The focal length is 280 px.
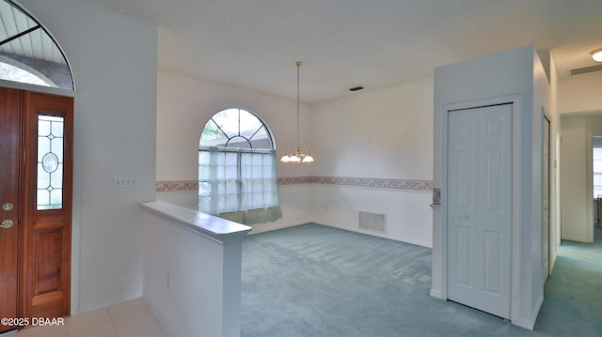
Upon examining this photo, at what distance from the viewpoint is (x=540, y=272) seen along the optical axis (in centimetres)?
280

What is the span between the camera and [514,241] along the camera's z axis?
2492 millimetres

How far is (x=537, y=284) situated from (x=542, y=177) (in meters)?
1.08

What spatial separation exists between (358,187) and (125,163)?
4.36m

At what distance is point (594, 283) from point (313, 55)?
14.8ft

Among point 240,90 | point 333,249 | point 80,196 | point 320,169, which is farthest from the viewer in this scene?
point 320,169

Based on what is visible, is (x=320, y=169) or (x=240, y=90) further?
(x=320, y=169)

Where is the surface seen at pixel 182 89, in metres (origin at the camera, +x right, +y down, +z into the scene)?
(-2.01, -1.33, 4.65)

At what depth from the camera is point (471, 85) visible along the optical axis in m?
2.72

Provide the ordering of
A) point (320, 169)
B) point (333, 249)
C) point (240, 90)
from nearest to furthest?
point (333, 249), point (240, 90), point (320, 169)

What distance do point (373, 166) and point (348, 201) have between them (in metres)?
0.99

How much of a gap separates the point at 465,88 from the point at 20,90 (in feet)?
13.2

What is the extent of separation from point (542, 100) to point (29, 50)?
486 centimetres

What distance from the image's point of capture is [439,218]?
296 centimetres

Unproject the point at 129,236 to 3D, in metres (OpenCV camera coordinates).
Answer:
(-1.75, 0.69, 2.81)

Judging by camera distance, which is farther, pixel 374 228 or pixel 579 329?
pixel 374 228

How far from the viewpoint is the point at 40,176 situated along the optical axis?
2.40 m

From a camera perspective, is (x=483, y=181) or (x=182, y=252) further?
(x=483, y=181)

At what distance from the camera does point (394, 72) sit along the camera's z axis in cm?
451

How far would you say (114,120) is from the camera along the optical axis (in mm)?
2730

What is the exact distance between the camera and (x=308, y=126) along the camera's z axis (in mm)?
6898

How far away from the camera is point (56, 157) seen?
246cm

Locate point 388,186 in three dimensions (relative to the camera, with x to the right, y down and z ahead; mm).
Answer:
(1701, 349, 5387)
